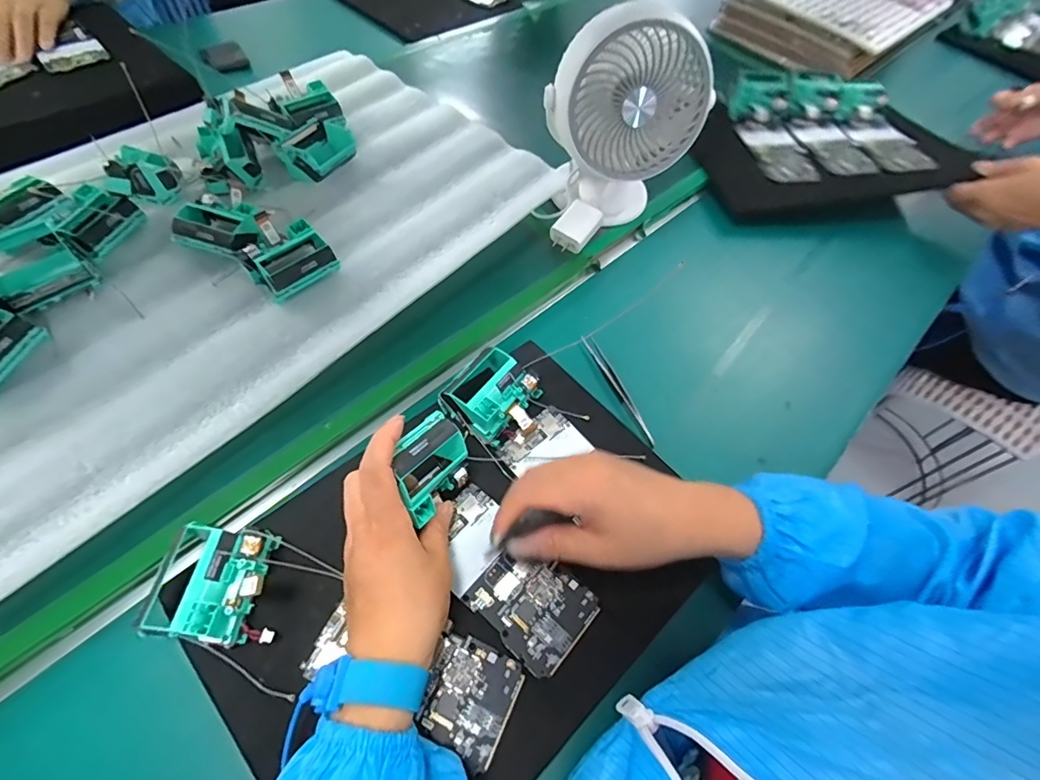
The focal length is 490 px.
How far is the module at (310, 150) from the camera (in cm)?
54.0
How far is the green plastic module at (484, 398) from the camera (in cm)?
40.7
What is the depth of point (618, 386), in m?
0.447
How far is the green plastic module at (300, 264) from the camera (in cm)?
45.1
